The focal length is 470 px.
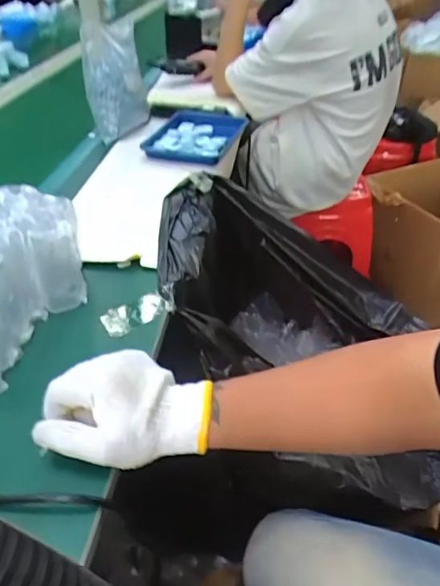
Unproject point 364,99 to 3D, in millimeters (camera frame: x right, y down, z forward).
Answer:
(357, -478, 1150)

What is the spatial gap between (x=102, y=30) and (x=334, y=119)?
60.8cm

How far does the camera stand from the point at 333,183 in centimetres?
119.4

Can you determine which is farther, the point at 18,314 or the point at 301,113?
the point at 301,113

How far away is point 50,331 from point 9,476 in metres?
0.17

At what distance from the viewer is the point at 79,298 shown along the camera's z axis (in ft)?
1.86

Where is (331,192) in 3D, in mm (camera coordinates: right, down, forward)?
(301, -273, 1262)

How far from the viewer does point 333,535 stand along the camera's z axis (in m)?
0.53

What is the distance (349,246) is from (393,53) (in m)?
0.53

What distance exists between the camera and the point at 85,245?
1203mm

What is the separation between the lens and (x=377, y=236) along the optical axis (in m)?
1.47

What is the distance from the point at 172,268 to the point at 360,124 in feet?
2.71

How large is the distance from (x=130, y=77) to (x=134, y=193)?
231mm

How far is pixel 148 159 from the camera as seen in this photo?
90.6 centimetres

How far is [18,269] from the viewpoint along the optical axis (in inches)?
19.99

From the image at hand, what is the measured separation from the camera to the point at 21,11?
7.707 ft

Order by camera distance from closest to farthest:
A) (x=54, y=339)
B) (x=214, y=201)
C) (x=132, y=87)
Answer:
(x=54, y=339)
(x=214, y=201)
(x=132, y=87)

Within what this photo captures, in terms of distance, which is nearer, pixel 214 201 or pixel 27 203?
pixel 27 203

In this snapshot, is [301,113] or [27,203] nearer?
[27,203]

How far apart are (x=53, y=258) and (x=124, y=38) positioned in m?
0.65

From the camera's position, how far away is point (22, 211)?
537mm

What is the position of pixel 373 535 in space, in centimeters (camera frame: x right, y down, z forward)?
(17.7, 27.8, 53.6)

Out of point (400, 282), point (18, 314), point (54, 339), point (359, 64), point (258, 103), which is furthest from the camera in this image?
point (400, 282)
